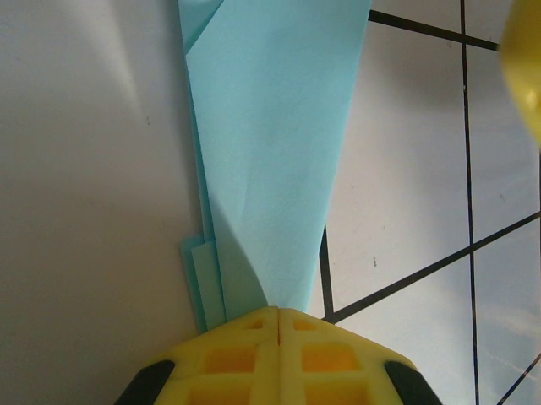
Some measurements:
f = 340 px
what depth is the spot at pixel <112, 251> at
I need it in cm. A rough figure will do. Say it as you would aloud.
seven centimetres

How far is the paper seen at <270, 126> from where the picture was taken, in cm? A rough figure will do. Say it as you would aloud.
nine centimetres

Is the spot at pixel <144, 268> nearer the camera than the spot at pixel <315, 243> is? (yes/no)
yes

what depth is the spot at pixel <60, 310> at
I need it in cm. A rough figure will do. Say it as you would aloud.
seven centimetres

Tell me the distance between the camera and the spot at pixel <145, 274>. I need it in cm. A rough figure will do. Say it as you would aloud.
eight centimetres

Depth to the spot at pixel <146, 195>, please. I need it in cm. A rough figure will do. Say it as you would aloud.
seven centimetres

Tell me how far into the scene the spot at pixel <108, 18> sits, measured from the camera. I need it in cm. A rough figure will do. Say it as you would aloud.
seven centimetres

